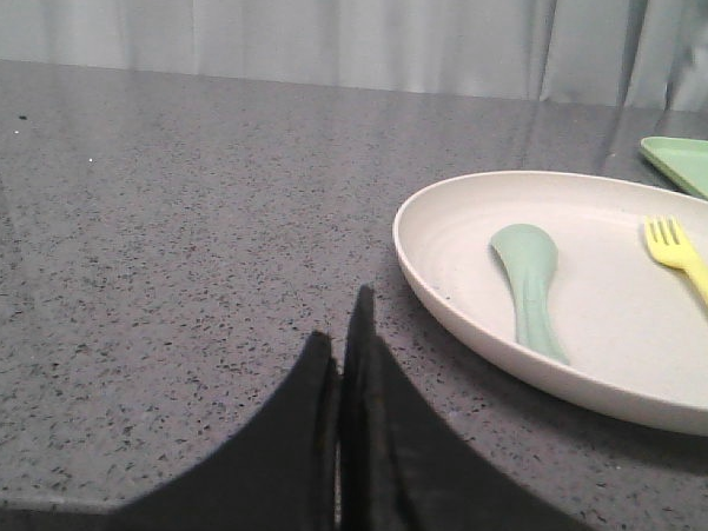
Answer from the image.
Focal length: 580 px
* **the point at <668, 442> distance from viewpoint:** 8.5 inches.
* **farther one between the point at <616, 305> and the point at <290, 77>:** The point at <290, 77>.
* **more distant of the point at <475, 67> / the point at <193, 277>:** The point at <475, 67>.
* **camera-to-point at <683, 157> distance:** 21.2 inches.
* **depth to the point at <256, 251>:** 12.8 inches.
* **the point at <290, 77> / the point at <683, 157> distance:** 18.1 inches.
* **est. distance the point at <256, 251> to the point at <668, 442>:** 8.4 inches.
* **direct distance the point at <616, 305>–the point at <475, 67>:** 20.2 inches.
